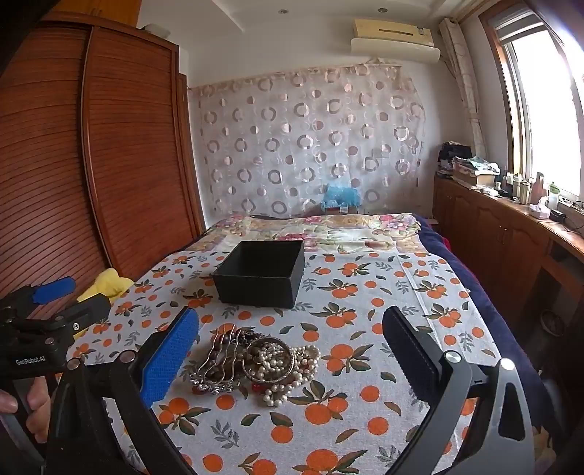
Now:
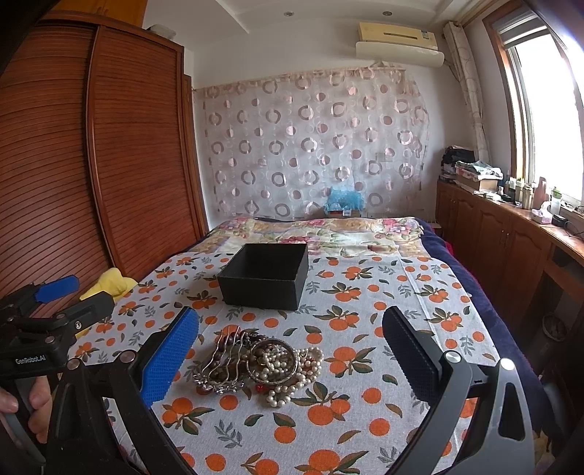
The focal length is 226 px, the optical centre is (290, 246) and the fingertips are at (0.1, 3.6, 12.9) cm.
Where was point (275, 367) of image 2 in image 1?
[271, 366]
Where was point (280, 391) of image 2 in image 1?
[277, 390]
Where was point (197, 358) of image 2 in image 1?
[193, 357]
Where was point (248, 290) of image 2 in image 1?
[244, 288]
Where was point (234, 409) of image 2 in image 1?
[230, 408]
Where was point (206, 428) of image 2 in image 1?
[203, 428]
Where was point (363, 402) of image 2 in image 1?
[361, 400]
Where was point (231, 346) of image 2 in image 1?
[227, 345]
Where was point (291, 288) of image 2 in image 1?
[287, 285]
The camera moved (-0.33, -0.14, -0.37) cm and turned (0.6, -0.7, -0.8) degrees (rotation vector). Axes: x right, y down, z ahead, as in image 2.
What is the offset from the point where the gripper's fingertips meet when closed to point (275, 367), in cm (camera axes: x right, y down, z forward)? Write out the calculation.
Same point in image 1: (271, 366)
Lens distortion: too large to triangulate
Depth ≈ 22.9 cm
Right of the camera ≈ -1.7 cm
Down from the camera ≈ 13.8 cm
Offset = (right, down, depth) - fingertips = (-1.7, 13.8, 22.9) - (0.1, 3.6, 12.9) = (-1.8, 10.2, 10.0) cm
Between the fingers? no
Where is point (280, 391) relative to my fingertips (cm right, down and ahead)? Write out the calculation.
Same point in image 1: (277, 390)
Lens distortion: too large to triangulate
Depth ≈ 20.6 cm
Right of the camera ≈ -1.1 cm
Down from the camera ≈ 15.5 cm
Offset = (right, down, depth) - fingertips = (-1.1, 15.5, 20.6) - (0.1, 3.6, 12.9) = (-1.2, 11.9, 7.7) cm
Between the fingers? no
